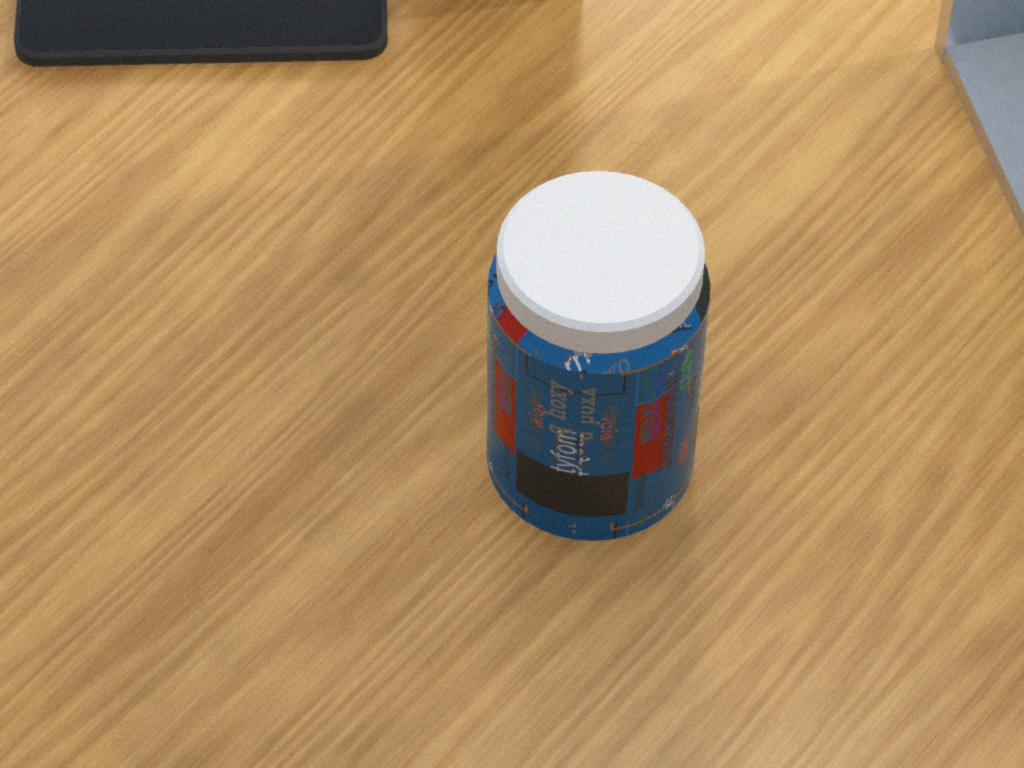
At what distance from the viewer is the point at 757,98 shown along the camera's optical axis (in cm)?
119.5

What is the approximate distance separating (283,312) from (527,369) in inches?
6.22

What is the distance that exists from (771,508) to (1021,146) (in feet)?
0.62

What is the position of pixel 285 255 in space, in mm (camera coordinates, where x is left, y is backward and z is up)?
(83, -1146, 47)

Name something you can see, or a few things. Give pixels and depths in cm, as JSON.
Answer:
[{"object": "jar", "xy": [595, 355], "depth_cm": 98.8}]

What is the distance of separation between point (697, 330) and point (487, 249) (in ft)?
0.55

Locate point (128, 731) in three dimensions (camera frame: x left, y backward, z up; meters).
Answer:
(0.126, -1.024, -0.114)

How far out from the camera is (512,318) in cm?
99.8

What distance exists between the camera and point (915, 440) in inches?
43.25

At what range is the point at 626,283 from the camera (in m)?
0.98

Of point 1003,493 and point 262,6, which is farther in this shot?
point 262,6

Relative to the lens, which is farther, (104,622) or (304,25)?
(304,25)

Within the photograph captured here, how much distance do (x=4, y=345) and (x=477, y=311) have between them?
0.17 meters

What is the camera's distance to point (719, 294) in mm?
1137

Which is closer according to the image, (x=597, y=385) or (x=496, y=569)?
(x=597, y=385)

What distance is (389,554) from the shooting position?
106.7 cm

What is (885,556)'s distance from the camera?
106.9 centimetres

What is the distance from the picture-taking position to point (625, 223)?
1000 mm
